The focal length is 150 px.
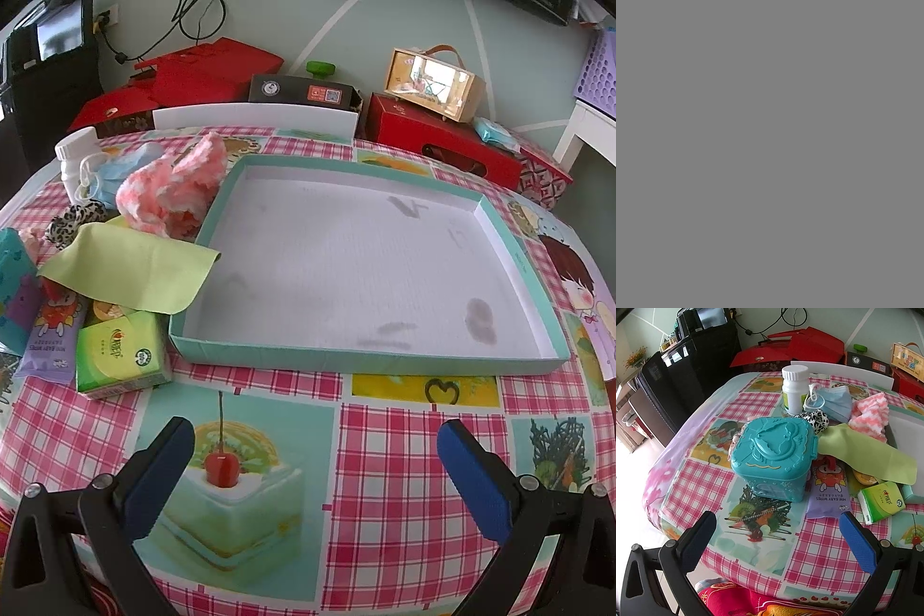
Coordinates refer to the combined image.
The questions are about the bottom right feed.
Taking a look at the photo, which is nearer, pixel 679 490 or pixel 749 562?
pixel 749 562

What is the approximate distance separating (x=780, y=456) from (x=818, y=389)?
18.2cm

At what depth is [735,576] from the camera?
13.9 cm

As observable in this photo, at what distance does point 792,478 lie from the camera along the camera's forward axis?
0.12 meters

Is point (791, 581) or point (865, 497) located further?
point (865, 497)

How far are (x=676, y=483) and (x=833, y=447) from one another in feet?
0.93

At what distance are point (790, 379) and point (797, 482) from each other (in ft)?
0.64

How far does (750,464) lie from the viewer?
0.440 ft

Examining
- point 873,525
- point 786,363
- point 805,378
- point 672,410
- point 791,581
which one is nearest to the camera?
point 791,581

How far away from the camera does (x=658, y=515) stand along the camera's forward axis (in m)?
0.21

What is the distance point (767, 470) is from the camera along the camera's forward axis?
128 millimetres

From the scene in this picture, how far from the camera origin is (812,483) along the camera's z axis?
0.18m

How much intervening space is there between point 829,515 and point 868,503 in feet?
0.17

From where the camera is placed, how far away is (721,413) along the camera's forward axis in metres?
0.34

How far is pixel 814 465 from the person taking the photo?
19.7 centimetres

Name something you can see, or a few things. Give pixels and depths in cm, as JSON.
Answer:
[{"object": "teal plastic box", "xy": [775, 455], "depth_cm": 13.0}, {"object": "green cloth", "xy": [872, 455], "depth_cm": 17.0}, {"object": "white bottle", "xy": [794, 388], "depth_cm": 24.1}]

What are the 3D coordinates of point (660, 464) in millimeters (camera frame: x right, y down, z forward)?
(-270, 1, 284)

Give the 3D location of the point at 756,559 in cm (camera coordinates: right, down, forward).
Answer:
(-1.8, 11.7, 14.7)
